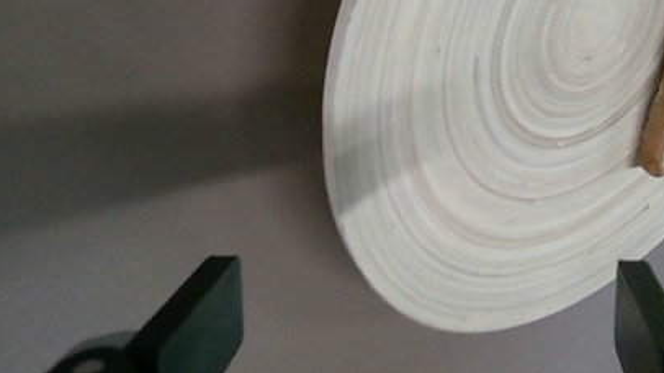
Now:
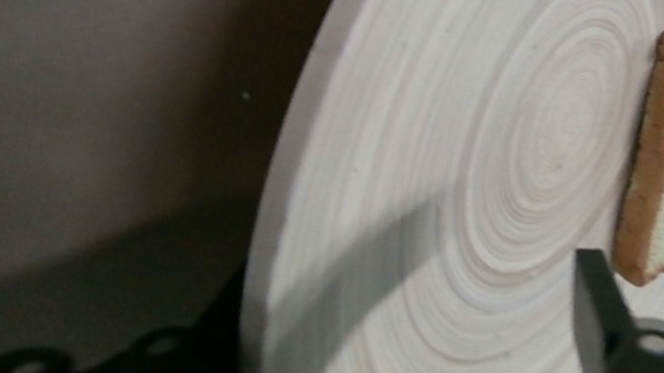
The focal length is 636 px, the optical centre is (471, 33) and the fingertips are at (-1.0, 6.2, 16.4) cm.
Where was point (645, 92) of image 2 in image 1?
out of view
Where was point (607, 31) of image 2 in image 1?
out of view
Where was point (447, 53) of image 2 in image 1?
out of view
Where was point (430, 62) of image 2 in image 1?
out of view
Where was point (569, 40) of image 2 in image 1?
out of view
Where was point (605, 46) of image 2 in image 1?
out of view
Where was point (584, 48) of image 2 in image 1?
out of view
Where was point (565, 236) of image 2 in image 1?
[592, 120]
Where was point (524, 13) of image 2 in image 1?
out of view
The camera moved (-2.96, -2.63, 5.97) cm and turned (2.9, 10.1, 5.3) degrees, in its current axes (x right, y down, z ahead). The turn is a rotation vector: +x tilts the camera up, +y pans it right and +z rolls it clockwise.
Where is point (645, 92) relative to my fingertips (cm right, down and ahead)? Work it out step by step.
Match in image 1: out of view, so can't triangulate
Estimated depth: about 27.3 cm
Right of the camera = (x - centre x) * depth / focal length = (645 - 471) * 27.3 / 636 = 7.5 cm
Down from the camera = (y - centre y) * depth / focal length = (92 - 33) * 27.3 / 636 = 2.5 cm
From the fingertips = (right, down, depth) - fingertips = (7.5, 2.5, 27.3) - (-1.0, 6.2, 16.4) = (8.5, -3.7, 10.9) cm
Is that point where the fingertips would close? no
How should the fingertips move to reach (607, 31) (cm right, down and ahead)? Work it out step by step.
Match in image 1: out of view, so can't triangulate
Estimated depth: about 23.3 cm
Right of the camera = (x - centre x) * depth / focal length = (607 - 471) * 23.3 / 636 = 5.0 cm
Down from the camera = (y - centre y) * depth / focal length = (31 - 33) * 23.3 / 636 = -0.1 cm
From the fingertips = (right, down, depth) - fingertips = (5.0, -0.1, 23.3) - (-1.0, 6.2, 16.4) = (6.0, -6.3, 6.9) cm
Is that point where the fingertips would close? no
